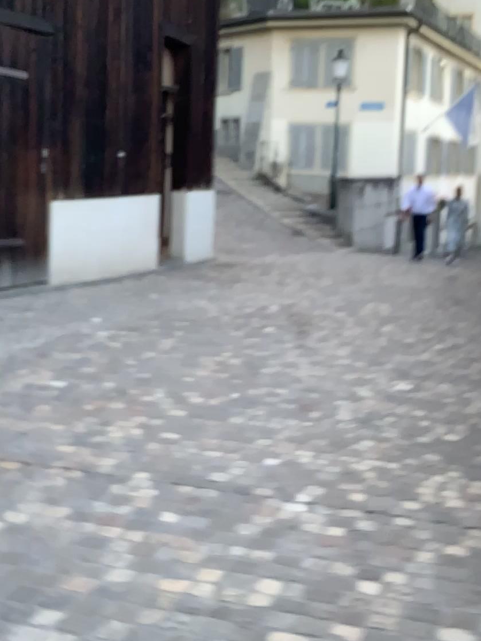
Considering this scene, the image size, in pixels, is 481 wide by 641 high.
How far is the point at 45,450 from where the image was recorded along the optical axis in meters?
4.14

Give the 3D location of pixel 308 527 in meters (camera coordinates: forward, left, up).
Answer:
(3.36, -0.24, -0.74)

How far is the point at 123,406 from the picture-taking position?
4.87 metres

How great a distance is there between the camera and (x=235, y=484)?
379 cm

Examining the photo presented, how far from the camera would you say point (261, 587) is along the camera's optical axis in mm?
2900

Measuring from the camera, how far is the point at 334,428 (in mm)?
4575

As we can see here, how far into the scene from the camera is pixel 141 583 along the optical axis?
292cm

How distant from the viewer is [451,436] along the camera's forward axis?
447 centimetres

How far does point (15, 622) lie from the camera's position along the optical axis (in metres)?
2.67

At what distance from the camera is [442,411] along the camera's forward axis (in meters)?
4.91
